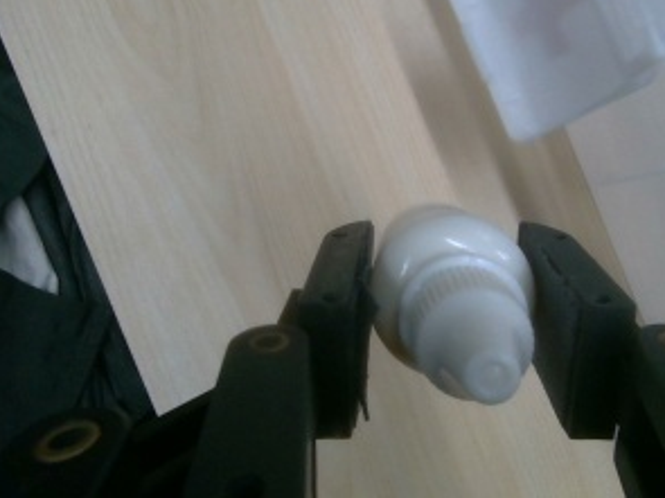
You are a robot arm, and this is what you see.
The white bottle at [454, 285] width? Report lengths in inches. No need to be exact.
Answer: 1 inch
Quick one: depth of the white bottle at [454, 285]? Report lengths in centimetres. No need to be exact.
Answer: 8 centimetres
